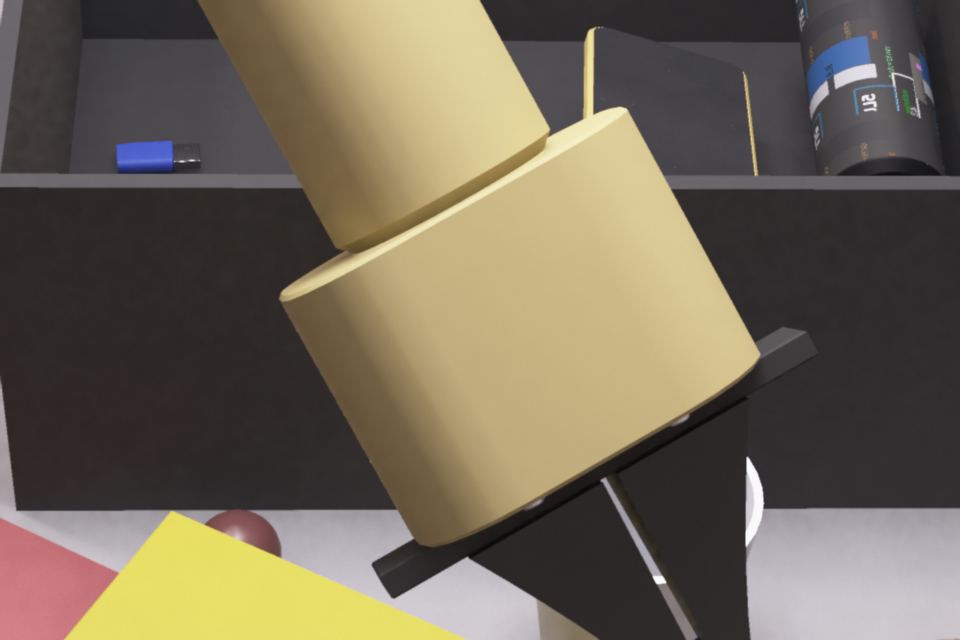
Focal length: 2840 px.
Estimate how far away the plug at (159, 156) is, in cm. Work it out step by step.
True size ≈ 3.6 cm
Edges: (117, 159), (199, 155)
Apparent size = sqrt((199 - 117)^2 + (159 - 155)^2) = 82 px
Distance = focal length * true size / apparent size = 2840 * 3.6 / 82 = 124.7 cm
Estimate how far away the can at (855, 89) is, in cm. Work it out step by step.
True size ≈ 5.2 cm
Edges: (807, 95), (929, 80)
Apparent size = sqrt((929 - 807)^2 + (95 - 80)^2) = 123 px
Distance = focal length * true size / apparent size = 2840 * 5.2 / 123 = 120.1 cm
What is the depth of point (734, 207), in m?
1.019
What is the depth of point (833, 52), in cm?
121.3
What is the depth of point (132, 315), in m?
1.046
